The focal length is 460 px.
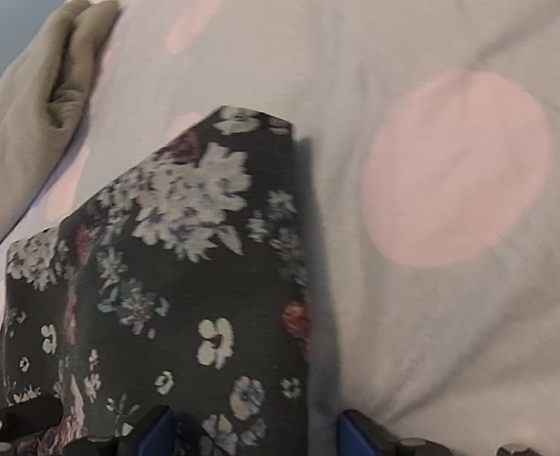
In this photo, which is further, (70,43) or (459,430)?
(70,43)

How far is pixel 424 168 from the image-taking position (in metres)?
0.15

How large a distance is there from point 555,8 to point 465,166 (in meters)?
0.07

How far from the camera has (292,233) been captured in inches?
5.85

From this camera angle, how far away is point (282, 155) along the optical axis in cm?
16.6

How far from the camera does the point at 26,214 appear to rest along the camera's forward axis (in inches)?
18.60

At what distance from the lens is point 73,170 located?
0.40 meters

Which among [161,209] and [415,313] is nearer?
[415,313]

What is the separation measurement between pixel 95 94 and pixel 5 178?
5.31 inches

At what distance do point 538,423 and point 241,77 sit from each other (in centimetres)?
22.3

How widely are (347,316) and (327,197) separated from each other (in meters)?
0.05

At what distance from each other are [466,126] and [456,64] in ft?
0.10

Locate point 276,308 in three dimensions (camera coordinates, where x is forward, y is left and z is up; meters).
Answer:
(0.133, 0.001, -0.023)

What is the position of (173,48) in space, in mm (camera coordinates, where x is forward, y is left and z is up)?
(342, 80, 143)

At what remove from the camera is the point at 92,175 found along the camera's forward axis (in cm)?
35.8

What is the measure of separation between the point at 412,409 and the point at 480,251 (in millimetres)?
50

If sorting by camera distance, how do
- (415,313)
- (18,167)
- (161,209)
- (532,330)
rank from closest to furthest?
(532,330), (415,313), (161,209), (18,167)

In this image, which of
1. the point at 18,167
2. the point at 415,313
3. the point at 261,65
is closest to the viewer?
the point at 415,313

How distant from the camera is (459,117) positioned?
150mm

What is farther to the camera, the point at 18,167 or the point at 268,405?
the point at 18,167

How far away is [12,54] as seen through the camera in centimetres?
182.1

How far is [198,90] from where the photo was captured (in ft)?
0.93

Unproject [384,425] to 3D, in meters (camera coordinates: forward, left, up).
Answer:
(0.127, -0.032, -0.057)
